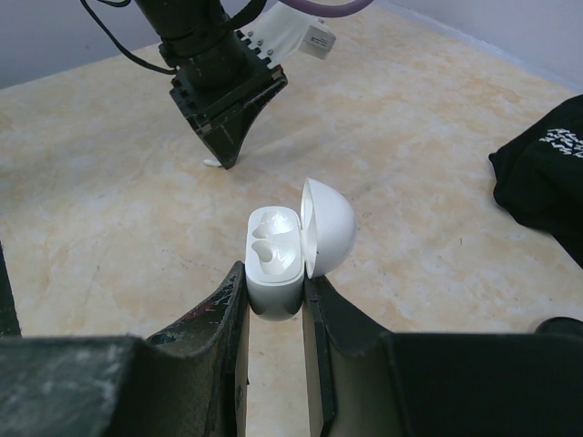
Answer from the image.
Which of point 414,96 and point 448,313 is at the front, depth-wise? point 448,313
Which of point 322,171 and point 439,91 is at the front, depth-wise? point 322,171
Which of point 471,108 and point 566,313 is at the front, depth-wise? point 566,313
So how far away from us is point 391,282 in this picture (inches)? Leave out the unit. 12.1
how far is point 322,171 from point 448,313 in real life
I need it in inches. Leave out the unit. 7.6
